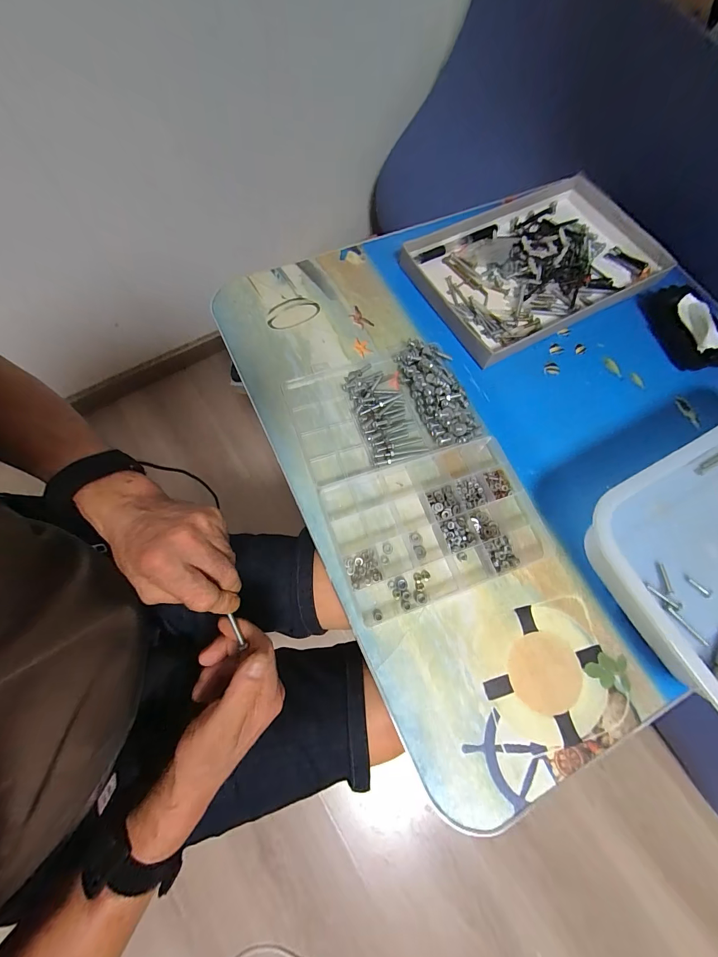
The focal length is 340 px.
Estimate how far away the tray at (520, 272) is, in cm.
43.6
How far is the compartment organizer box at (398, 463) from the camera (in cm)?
34.1
